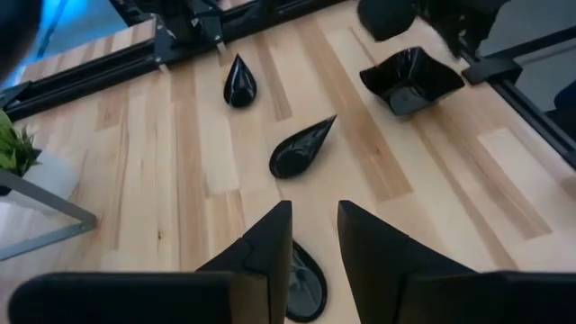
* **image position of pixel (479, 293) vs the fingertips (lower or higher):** lower
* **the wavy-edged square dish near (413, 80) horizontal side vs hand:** right
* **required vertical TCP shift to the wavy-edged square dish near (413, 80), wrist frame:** up: 33 millimetres
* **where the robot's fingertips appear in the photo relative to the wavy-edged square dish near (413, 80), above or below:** below
